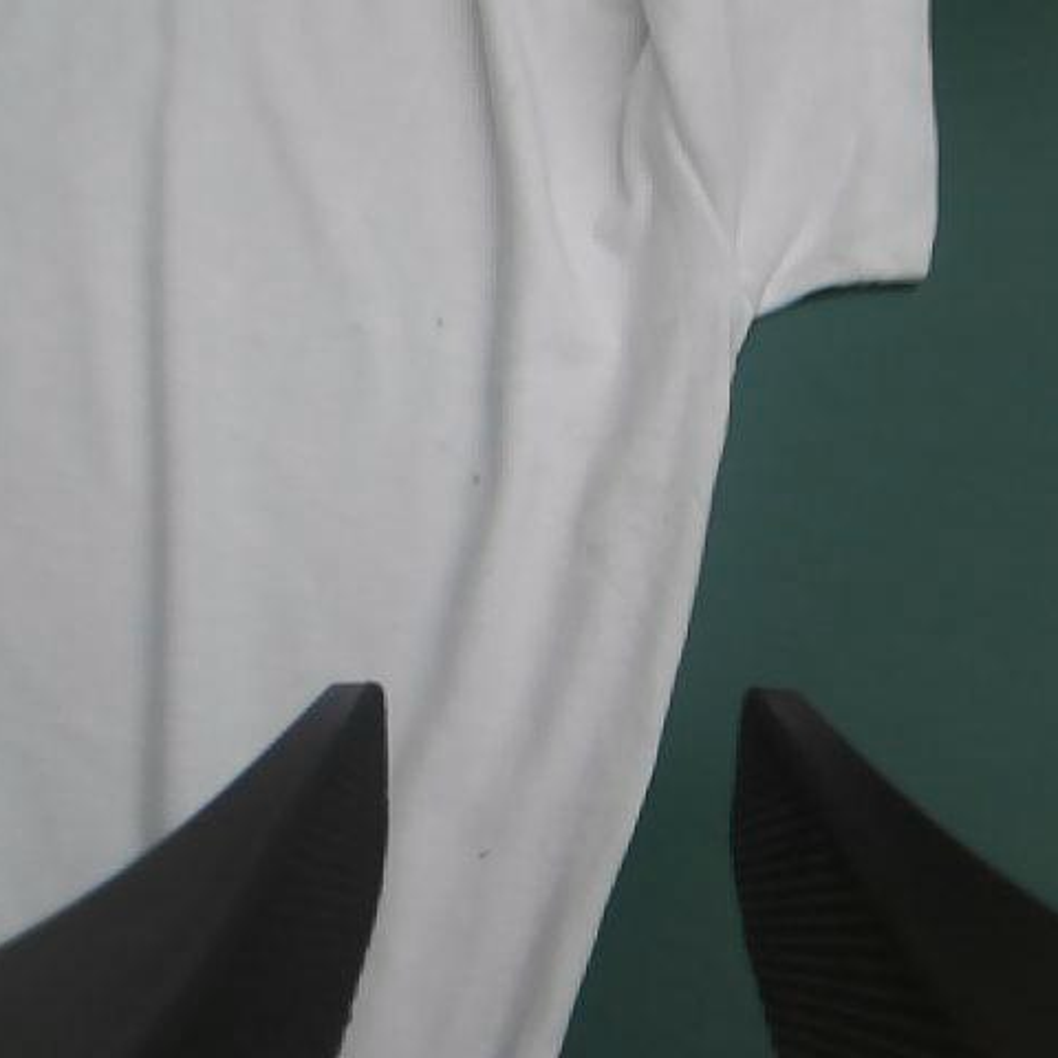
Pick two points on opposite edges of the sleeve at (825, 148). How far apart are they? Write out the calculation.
Actual span ≈ 8.5 cm
Edges: (689, 157), (936, 141)
Span in the image = √((936 - 689)² + (157 - 141)²) = 248 px
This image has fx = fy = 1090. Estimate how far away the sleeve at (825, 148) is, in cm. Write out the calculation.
Depth = focal length · actual span / span in the image = 1090 · 8.5 / 248 = 37.4 cm
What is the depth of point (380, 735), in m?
0.116
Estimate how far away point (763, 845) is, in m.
0.108
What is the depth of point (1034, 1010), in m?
0.064
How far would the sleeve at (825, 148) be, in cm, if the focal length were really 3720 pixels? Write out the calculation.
Depth = focal length · actual span / span in the image = 3720 · 8.5 / 248 = 127.5 cm
